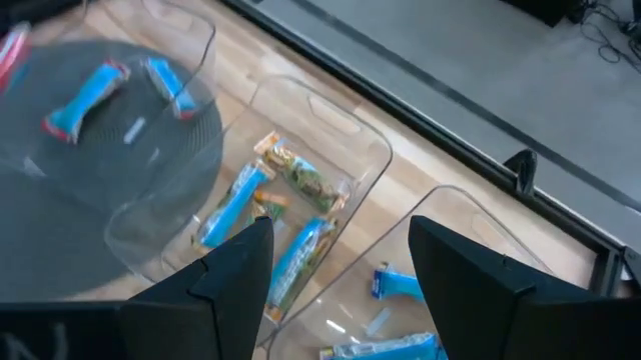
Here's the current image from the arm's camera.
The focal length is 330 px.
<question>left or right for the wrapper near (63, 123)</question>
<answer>left</answer>
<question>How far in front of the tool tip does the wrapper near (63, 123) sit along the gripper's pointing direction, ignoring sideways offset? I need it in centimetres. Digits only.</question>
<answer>29.9</answer>
